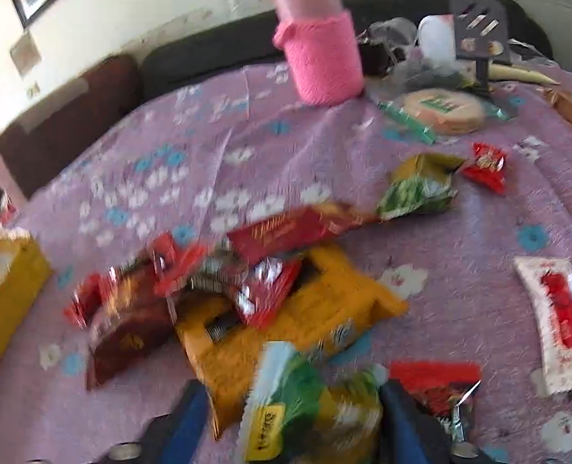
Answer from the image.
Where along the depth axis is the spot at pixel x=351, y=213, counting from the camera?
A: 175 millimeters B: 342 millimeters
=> A
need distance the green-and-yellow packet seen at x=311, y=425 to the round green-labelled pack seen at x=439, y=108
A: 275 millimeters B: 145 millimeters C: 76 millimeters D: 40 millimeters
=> A
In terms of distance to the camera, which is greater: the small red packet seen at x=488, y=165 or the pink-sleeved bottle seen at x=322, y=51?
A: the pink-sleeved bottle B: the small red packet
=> A
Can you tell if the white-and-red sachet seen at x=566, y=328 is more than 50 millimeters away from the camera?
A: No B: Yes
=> B
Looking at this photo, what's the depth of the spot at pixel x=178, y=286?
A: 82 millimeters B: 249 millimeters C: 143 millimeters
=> C
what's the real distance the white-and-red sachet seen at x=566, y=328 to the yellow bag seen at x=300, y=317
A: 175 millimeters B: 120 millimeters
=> B
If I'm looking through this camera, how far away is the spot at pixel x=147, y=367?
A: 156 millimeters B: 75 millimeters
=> A
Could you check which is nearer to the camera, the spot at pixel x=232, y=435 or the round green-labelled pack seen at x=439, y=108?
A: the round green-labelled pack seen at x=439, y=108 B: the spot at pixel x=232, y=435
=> B
